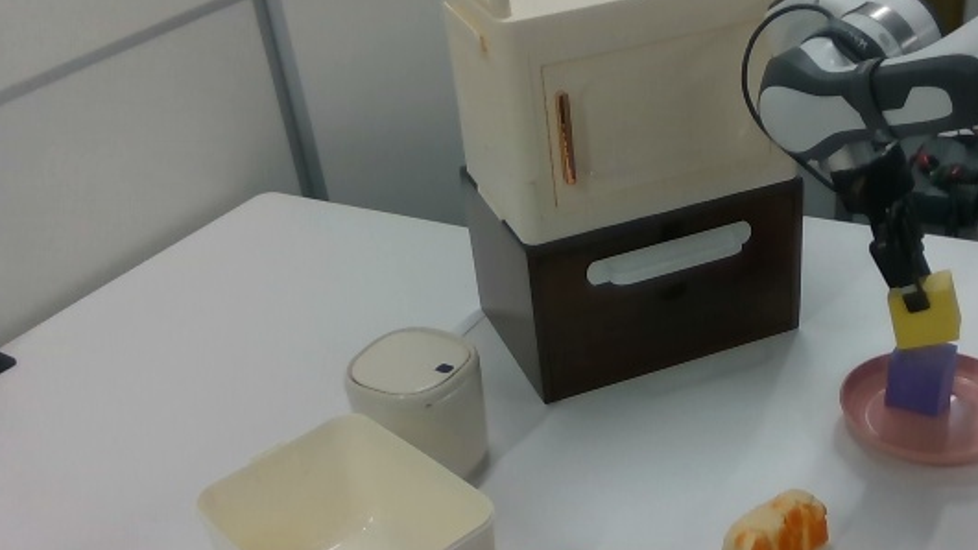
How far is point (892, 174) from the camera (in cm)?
112.7
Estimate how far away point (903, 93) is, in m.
0.883
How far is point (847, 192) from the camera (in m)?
1.147
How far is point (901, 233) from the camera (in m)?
1.161
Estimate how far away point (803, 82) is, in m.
0.963
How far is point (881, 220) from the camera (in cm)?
114.4
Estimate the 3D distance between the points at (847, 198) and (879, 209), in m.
0.034
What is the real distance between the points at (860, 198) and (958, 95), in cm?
29.8
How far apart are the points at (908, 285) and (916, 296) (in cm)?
1.5
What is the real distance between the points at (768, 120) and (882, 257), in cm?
21.7
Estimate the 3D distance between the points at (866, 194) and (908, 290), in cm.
11.7
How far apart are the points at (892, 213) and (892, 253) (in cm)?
4.9
